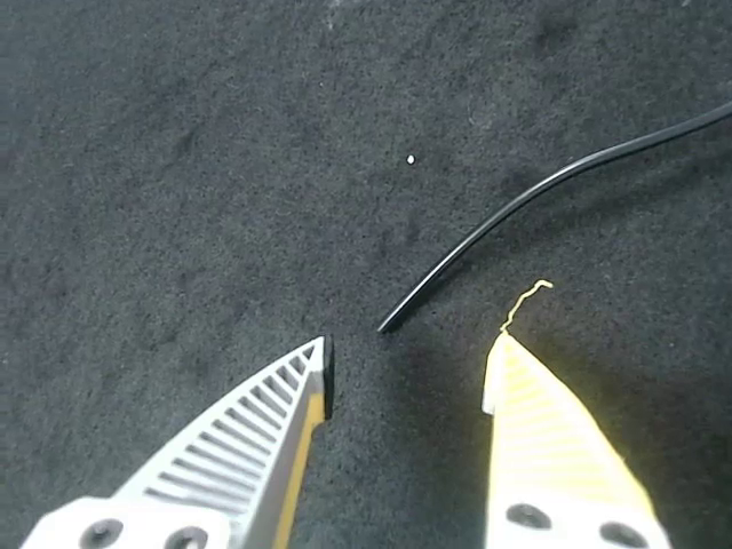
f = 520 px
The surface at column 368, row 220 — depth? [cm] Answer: 14.9
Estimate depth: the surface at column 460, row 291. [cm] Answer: 14.0
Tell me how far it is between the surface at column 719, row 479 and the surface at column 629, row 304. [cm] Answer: 4.4
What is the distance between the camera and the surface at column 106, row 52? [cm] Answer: 17.9
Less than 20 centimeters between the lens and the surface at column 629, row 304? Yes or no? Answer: yes
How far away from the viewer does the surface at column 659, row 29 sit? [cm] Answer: 13.8
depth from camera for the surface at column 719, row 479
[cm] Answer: 12.0
